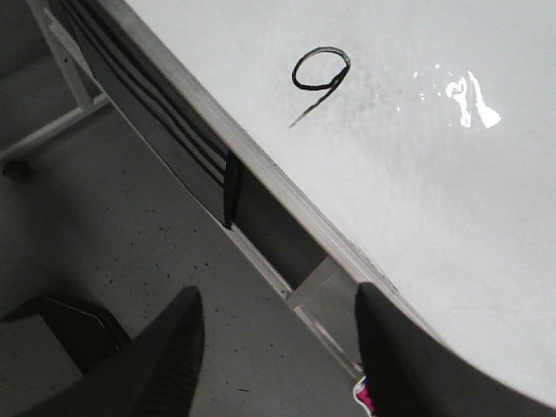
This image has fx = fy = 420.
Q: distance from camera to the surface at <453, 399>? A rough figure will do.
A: 63 mm
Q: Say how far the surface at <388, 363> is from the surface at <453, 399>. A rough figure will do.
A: 26 mm
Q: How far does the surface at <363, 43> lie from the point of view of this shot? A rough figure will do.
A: 285 mm
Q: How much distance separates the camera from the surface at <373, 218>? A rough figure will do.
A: 310 mm
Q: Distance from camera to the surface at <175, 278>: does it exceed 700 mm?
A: Yes
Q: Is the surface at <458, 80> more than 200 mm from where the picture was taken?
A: Yes
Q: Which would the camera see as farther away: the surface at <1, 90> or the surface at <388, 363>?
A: The surface at <1, 90>
